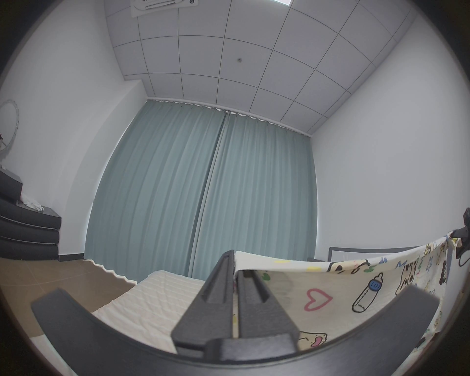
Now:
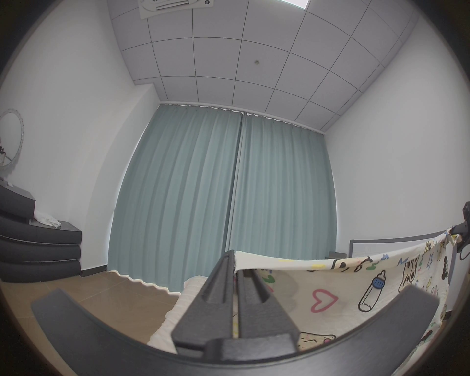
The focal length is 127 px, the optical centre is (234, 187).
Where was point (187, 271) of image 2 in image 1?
[155, 265]
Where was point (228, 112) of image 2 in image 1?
[212, 110]
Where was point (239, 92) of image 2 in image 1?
[222, 90]
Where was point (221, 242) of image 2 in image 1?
[189, 240]
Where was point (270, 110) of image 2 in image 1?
[255, 109]
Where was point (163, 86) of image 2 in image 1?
[150, 82]
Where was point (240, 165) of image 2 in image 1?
[217, 163]
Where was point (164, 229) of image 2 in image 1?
[137, 222]
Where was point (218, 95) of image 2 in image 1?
[202, 93]
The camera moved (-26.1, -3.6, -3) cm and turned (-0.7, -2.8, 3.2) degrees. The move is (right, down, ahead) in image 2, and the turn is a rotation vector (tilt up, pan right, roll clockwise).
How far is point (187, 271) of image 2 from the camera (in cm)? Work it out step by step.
Match in image 1: (155, 265)
Lens distortion: too large to triangulate
Depth by eye ≈ 130.3 cm
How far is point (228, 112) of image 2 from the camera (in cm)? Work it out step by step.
Match in image 1: (212, 110)
Lens distortion: too large to triangulate
Depth by eye ≈ 204.7 cm
